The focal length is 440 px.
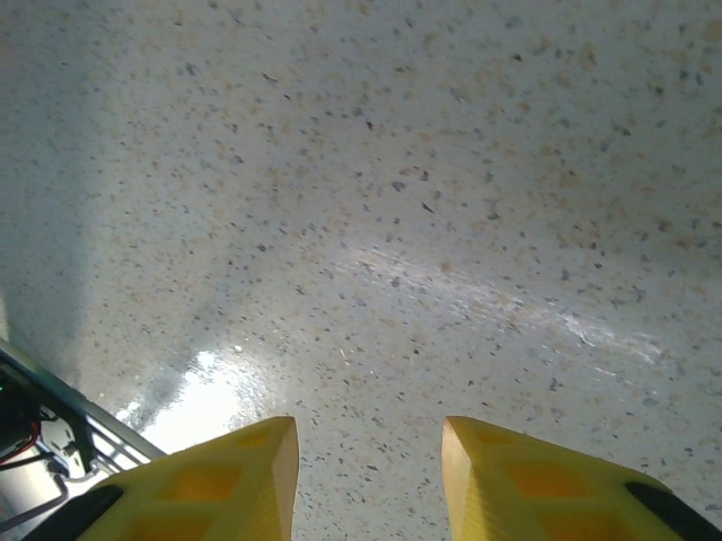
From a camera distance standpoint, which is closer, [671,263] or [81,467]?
[671,263]

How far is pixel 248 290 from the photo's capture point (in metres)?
0.199

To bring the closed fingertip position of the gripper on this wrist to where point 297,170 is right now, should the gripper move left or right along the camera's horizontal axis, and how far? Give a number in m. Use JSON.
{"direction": "left", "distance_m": 0.025}

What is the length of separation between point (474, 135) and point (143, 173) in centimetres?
15.9

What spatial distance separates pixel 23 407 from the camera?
40.0 centimetres

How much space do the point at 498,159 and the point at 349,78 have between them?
5.3 cm

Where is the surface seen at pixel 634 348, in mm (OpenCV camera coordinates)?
(76, 21, 122)

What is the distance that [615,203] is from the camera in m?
0.112

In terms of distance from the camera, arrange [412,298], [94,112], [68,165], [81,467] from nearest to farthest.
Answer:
[412,298]
[94,112]
[68,165]
[81,467]

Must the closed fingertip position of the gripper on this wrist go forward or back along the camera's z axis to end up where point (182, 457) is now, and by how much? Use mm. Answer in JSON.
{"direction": "back", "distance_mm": 21}

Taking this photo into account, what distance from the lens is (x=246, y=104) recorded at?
161 millimetres

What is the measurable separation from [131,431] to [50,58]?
0.255 meters

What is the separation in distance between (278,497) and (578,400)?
102 millimetres

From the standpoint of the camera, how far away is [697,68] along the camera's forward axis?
9.5 centimetres

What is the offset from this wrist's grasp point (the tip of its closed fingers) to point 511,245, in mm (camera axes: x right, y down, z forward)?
(42, -43, 37)

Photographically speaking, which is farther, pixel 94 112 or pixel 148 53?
pixel 94 112

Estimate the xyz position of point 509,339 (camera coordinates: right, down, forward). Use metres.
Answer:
(0.047, 0.021, 0.141)

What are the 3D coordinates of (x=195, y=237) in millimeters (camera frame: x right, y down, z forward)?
(-77, -18, 204)

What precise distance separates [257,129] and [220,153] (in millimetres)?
24

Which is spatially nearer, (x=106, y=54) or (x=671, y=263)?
(x=671, y=263)

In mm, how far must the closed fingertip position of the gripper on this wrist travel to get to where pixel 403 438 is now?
97

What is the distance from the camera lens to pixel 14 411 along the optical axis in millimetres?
395

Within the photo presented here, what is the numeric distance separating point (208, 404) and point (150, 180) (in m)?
0.129

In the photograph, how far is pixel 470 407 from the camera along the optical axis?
15.9 cm

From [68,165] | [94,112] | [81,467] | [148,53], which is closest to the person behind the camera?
[148,53]

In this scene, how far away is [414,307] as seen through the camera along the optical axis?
0.156 meters

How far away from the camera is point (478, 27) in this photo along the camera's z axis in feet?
0.372
